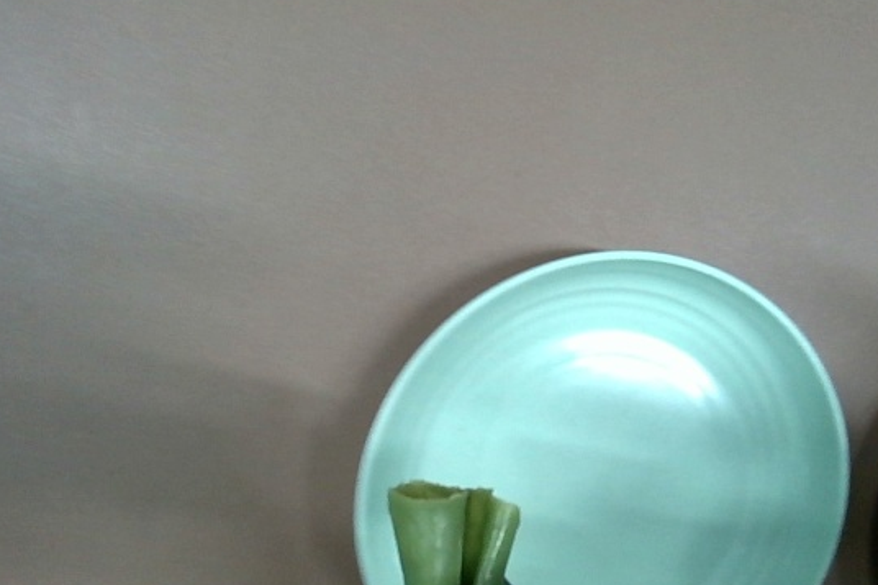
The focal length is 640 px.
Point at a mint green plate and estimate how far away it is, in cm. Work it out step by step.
Position in the image: (631, 395)
Edge pixels: (377, 414), (845, 483)
Apparent span = √((845 − 377)² + (483 − 414)²) = 473 px
Actual span ≈ 18.9 cm
Depth = focal length × actual span ÷ apparent span = 640 × 18.9 ÷ 473 = 25.6 cm
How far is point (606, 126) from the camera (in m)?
0.246
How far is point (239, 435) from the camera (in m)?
0.241
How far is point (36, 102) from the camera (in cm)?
21.1
